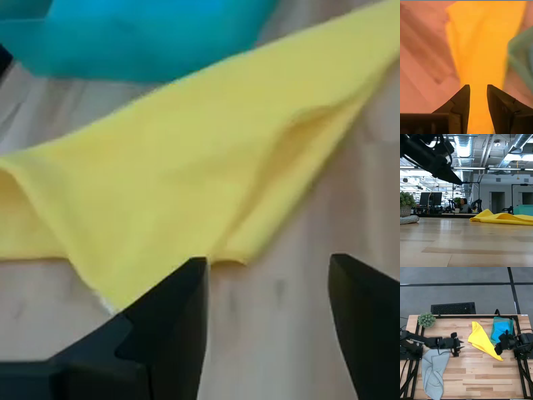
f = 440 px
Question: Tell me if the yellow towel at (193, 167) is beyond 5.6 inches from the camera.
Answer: yes

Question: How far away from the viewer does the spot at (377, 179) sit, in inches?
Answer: 10.5 inches

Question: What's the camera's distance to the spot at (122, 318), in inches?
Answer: 2.9 inches

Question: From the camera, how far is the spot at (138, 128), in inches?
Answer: 13.1 inches

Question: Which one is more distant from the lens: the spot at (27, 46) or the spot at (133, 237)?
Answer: the spot at (27, 46)

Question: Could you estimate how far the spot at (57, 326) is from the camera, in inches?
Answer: 10.6 inches

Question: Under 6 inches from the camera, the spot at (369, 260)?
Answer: no

